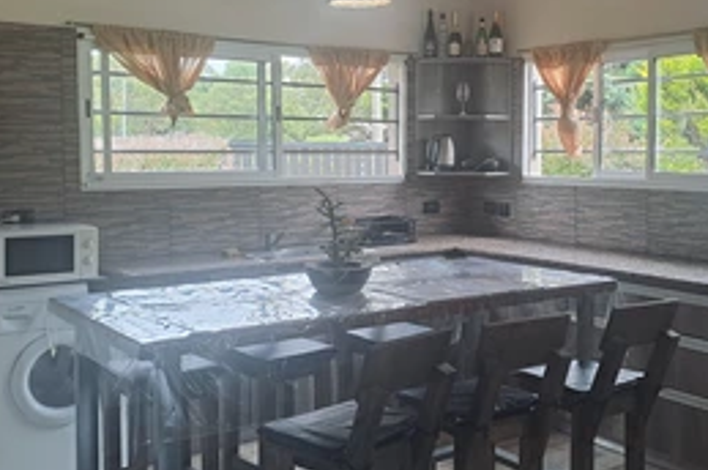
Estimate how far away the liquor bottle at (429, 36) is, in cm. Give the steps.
Edges: (430, 9), (430, 57)
Actual size ~ 31.0 cm
Size in the image = 57 - 9 = 48 px
Focal length ~ 870 px
Distance from the camera = focal length * actual size / size in the image = 870 * 31.0 / 48 = 561.9 cm
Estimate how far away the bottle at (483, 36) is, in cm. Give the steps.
Edges: (481, 17), (482, 56)
Actual size ~ 25.8 cm
Size in the image = sqrt((482 - 481)**2 + (56 - 17)**2) = 39 px
Distance from the camera = focal length * actual size / size in the image = 870 * 25.8 / 39 = 575.5 cm
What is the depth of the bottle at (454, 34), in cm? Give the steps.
Edges: (454, 12), (453, 57)
Actual size ~ 29.9 cm
Size in the image = sqrt((454 - 453)**2 + (57 - 12)**2) = 45 px
Distance from the camera = focal length * actual size / size in the image = 870 * 29.9 / 45 = 578.1 cm
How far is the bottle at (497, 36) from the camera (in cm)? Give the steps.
Edges: (495, 13), (496, 55)
Actual size ~ 27.5 cm
Size in the image = sqrt((496 - 495)**2 + (55 - 13)**2) = 42 px
Distance from the camera = focal length * actual size / size in the image = 870 * 27.5 / 42 = 569.6 cm
